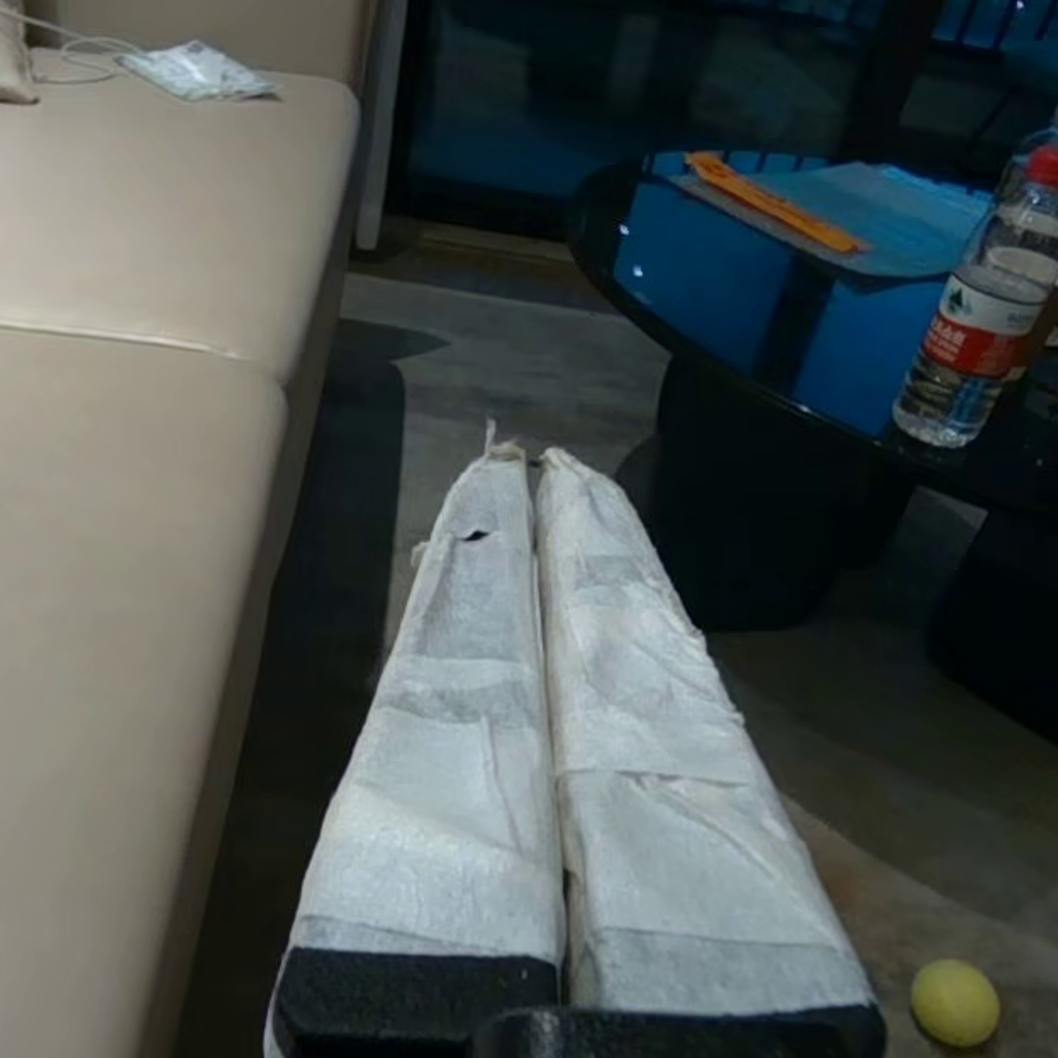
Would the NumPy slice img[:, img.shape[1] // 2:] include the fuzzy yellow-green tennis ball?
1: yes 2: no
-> 1: yes
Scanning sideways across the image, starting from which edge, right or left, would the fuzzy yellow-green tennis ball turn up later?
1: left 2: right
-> 1: left
